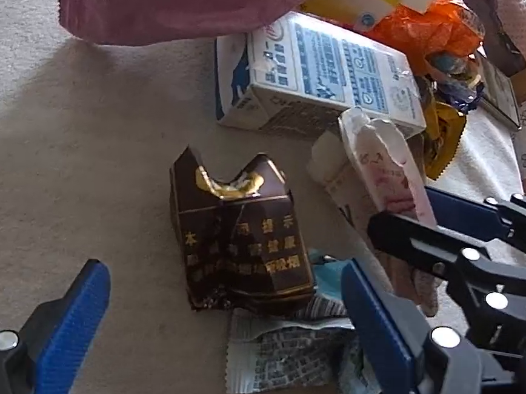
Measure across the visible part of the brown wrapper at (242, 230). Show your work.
Physical size ≈ 4.2 cm
Opposite edges: (180, 244), (295, 219)
Size in pixels = sqrt((295 - 180)^2 + (244 - 219)^2) = 118 px
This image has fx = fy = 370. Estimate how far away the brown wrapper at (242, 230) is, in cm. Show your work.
Distance = focal length * physical size / size in pixels = 370 * 4.2 / 118 = 13.2 cm
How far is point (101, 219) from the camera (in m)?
0.141
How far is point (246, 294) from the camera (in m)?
0.127
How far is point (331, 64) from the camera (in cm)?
16.5
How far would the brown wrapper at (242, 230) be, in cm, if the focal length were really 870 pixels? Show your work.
Distance = focal length * physical size / size in pixels = 870 * 4.2 / 118 = 31.0 cm
